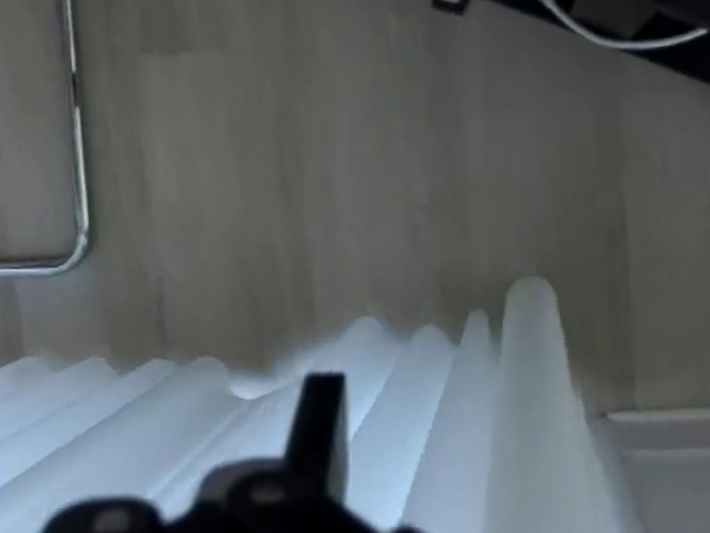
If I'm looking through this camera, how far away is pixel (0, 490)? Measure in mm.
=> Estimated at 788 mm.
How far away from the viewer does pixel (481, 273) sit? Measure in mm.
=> Estimated at 1210 mm.
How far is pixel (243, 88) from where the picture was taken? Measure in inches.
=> It's 49.1 in away.
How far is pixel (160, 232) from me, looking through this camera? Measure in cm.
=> Approximately 129.2 cm.
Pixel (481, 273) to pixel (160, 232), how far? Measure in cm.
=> Around 47.0 cm, point to point.
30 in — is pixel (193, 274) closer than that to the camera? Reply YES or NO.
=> NO
